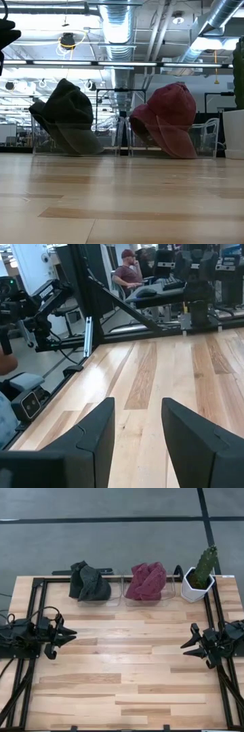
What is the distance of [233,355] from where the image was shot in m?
0.526

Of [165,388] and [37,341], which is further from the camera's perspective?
[37,341]

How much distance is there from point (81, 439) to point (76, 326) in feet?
13.132

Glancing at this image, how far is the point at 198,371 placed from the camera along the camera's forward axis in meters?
0.494

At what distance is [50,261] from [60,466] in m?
4.568

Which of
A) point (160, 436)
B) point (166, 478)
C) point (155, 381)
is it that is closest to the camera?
point (166, 478)

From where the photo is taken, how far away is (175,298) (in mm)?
1189

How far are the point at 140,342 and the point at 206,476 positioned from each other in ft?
2.288

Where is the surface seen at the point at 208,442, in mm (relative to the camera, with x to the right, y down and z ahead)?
(25, 22, 63)

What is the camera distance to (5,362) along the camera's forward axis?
26.75 inches

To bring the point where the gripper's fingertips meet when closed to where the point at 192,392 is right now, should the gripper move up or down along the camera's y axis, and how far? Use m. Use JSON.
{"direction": "down", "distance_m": 0.031}

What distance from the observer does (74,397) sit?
0.499 metres

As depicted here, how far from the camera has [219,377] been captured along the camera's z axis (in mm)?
455

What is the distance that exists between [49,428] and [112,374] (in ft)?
0.708

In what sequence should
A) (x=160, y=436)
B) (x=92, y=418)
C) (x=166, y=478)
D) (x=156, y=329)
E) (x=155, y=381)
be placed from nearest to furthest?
(x=92, y=418) < (x=166, y=478) < (x=160, y=436) < (x=155, y=381) < (x=156, y=329)

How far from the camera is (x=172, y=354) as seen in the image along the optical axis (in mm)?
607

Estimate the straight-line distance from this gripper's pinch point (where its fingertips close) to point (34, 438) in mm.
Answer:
345

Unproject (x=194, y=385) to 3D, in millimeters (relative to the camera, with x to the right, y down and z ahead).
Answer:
(145, 40, 442)

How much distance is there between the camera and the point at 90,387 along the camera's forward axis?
52.8 cm

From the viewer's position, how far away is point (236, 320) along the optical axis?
2.295 ft

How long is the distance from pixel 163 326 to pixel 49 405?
482mm

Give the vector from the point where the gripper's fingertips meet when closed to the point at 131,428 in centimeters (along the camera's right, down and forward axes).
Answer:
(0.8, 8.5, 25.6)

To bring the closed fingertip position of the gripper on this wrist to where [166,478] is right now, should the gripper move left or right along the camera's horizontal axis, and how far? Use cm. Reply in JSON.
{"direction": "right", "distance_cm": 4.7}

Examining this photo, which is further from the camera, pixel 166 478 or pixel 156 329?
pixel 156 329

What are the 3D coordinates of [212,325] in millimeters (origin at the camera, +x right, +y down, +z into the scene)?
(282, -128, 691)

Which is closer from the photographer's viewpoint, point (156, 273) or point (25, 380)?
point (156, 273)

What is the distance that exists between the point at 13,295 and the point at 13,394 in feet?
1.496
